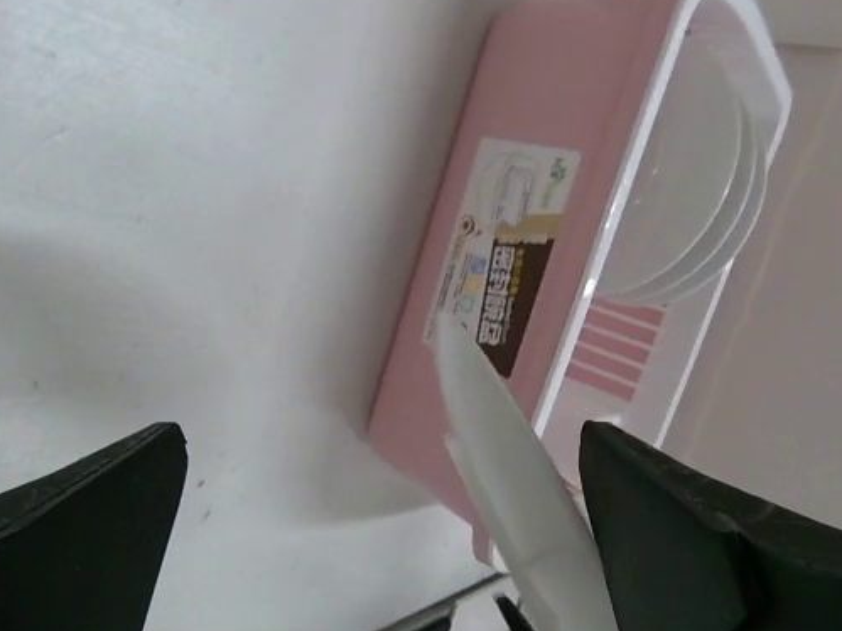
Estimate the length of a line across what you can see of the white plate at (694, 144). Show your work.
Real size: about 13.2 cm
Edge pixels: (648, 280), (721, 68)
Size in pixels = sqrt((721 - 648)^2 + (280 - 68)^2) = 224 px
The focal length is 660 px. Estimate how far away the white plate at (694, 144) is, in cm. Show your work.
Depth = focal length * real size / size in pixels = 660 * 13.2 / 224 = 38.9 cm
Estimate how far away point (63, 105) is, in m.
0.279
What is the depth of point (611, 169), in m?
0.379
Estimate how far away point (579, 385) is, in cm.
69.0
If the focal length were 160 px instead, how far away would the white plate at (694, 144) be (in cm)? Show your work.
Depth = focal length * real size / size in pixels = 160 * 13.2 / 224 = 9.4 cm
